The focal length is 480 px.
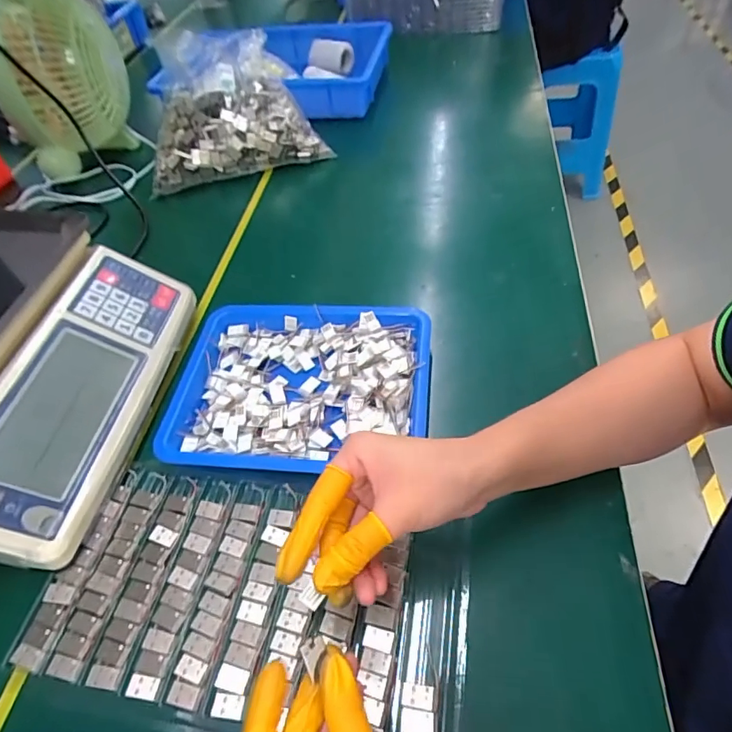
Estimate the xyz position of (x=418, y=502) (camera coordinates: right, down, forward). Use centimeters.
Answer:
(2.9, 7.4, 26.2)

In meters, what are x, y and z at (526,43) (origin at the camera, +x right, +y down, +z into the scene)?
(0.329, -0.660, 0.982)

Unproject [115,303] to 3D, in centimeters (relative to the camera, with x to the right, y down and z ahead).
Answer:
(-23.0, -5.7, 44.0)

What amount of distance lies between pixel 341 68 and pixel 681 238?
1.56 metres

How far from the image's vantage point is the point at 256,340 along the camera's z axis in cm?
47.1

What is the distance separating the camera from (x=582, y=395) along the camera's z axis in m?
0.33

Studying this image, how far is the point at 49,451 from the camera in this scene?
36.1cm

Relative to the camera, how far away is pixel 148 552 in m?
0.35

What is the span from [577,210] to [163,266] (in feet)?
5.23

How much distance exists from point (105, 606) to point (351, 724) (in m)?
0.21

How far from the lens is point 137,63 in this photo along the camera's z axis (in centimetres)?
110.0

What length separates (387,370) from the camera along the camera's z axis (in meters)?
0.41

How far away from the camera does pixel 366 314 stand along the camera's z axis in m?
0.45

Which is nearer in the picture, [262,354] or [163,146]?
[262,354]

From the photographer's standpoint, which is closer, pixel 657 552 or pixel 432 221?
pixel 432 221

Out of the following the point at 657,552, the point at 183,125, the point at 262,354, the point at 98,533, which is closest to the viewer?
the point at 98,533

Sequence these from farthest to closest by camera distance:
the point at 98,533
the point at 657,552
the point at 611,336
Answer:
the point at 611,336, the point at 657,552, the point at 98,533

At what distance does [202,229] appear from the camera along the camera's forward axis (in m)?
0.70

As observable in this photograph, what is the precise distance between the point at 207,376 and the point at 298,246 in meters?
0.25

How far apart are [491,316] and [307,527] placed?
0.32 m

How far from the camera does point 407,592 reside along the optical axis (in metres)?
0.32

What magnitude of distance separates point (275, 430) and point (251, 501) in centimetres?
6.0

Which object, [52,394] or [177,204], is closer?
[52,394]
